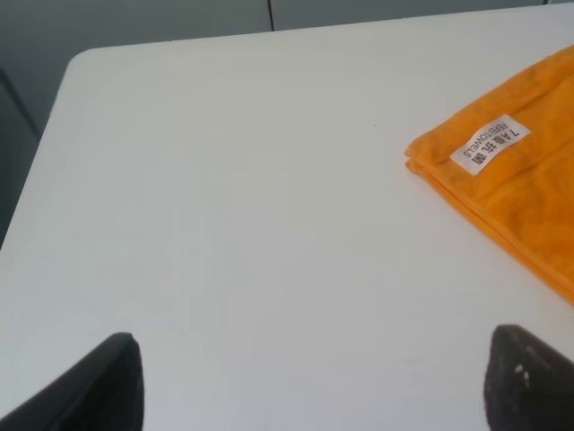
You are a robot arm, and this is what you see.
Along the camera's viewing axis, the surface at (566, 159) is 49 centimeters out.
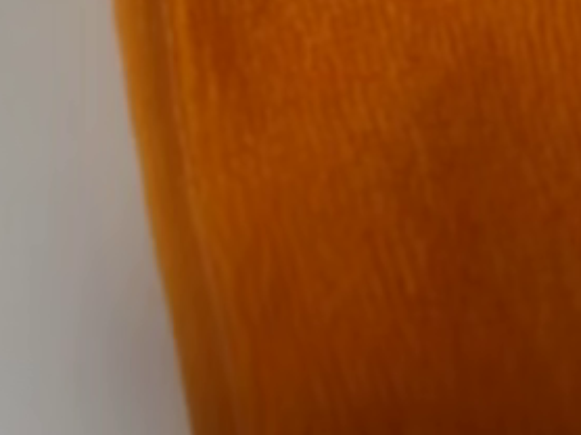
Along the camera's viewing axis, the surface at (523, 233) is 15 centimeters out.
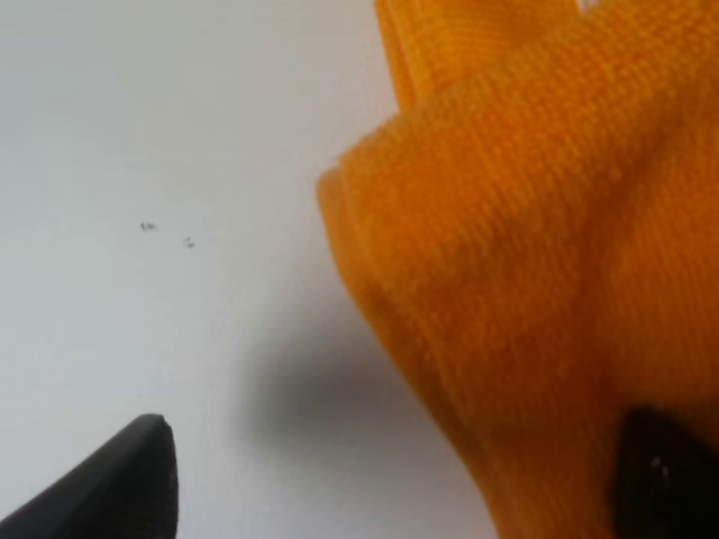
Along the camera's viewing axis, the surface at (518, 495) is 12 centimeters out.
